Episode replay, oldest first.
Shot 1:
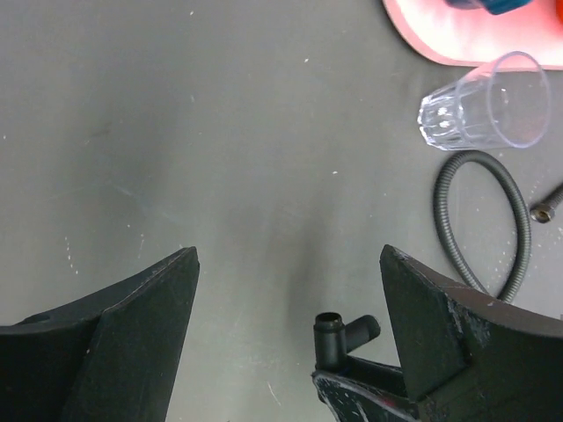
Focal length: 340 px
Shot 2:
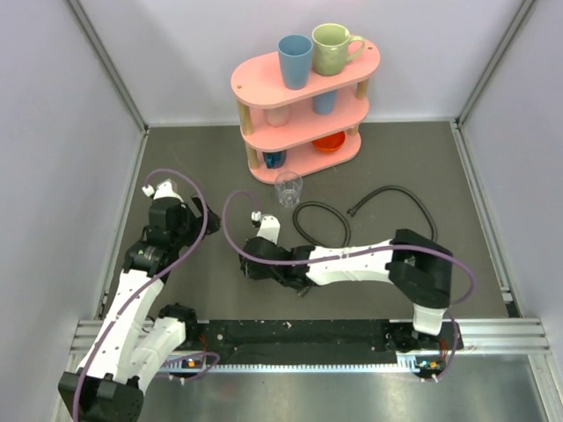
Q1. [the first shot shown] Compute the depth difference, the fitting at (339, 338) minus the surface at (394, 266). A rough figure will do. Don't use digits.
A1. Twelve centimetres

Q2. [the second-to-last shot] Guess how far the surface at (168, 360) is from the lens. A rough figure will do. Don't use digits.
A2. Twelve centimetres

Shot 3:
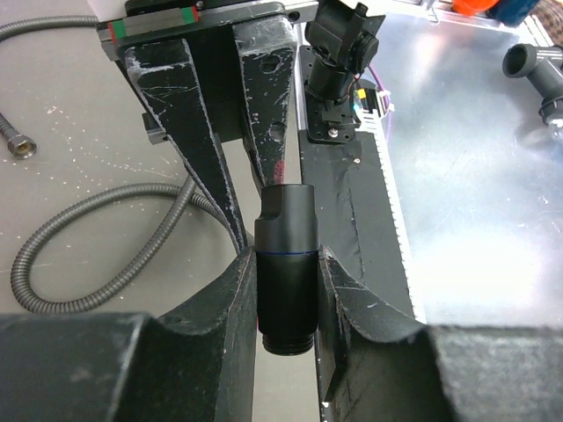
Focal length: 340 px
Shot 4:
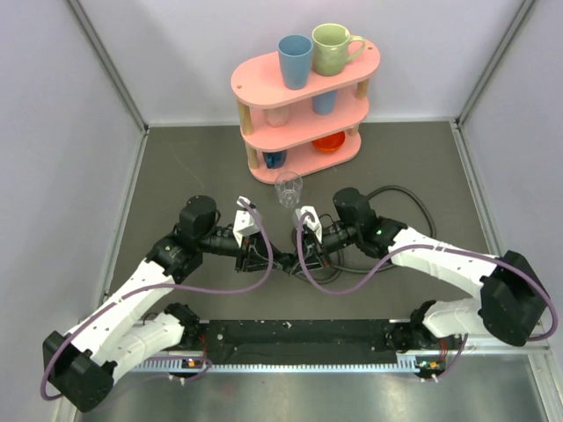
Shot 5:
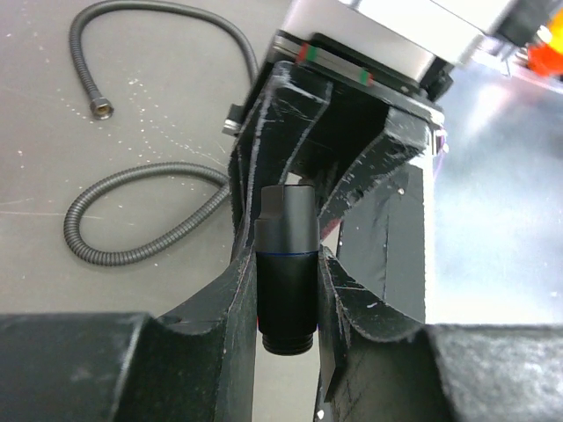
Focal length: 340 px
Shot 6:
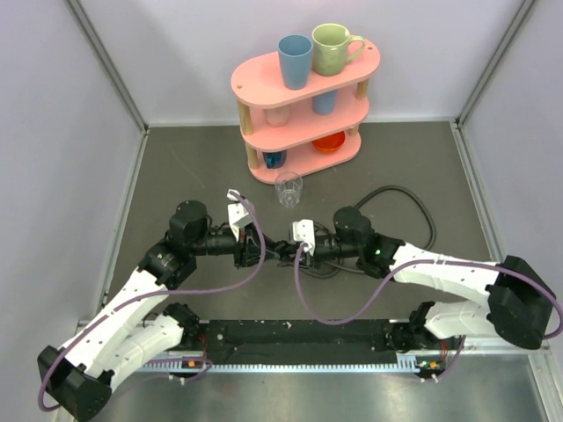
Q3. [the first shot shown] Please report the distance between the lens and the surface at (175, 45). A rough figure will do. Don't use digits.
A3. Twenty-seven centimetres

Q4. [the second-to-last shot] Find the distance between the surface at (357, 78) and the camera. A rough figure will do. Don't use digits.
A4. Thirteen centimetres

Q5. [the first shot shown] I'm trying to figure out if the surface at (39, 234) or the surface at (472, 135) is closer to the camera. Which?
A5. The surface at (39, 234)

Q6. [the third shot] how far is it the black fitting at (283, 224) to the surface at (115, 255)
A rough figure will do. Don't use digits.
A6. Twenty-nine centimetres

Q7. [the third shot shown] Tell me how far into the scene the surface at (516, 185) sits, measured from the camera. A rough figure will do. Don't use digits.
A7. Fifty-two centimetres

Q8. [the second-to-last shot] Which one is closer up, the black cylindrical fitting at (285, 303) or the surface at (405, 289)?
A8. The black cylindrical fitting at (285, 303)

